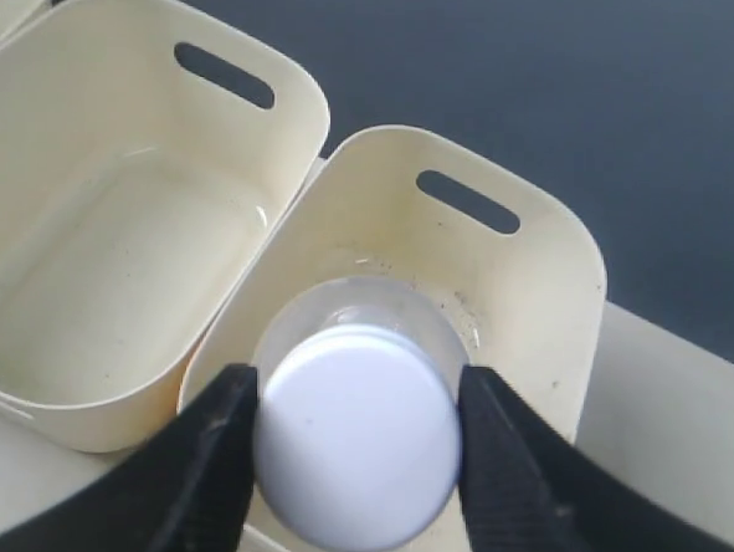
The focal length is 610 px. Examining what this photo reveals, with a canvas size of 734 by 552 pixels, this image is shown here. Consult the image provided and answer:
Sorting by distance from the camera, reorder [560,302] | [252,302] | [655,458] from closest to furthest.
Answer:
[252,302]
[560,302]
[655,458]

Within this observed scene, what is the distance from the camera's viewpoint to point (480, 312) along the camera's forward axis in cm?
45.9

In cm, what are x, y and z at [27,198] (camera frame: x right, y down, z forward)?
(-22.9, -5.3, 41.4)

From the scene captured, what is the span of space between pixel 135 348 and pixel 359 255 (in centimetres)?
17.0

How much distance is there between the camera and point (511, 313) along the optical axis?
1.384 ft

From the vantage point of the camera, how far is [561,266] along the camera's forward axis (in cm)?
37.7

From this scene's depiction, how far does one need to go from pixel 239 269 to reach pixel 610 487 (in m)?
0.388

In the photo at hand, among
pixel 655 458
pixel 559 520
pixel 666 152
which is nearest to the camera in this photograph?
pixel 559 520

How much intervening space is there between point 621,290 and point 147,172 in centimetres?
55.5

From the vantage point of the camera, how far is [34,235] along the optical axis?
0.418m

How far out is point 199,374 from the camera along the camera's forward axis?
28.0cm

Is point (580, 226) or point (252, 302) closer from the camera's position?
point (252, 302)

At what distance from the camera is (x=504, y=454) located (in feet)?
0.305

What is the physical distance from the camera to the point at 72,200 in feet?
1.437

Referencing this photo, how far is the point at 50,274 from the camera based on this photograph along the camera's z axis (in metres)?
0.410

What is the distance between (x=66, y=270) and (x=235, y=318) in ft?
0.577

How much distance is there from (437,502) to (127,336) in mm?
370

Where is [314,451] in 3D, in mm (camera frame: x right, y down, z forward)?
(-7, 24, 85)

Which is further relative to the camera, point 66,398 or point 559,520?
point 66,398

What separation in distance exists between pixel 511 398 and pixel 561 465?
0.019 metres

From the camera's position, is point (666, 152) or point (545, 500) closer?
point (545, 500)

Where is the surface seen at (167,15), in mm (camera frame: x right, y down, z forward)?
(-130, -169, 392)

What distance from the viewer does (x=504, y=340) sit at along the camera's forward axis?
42.1cm
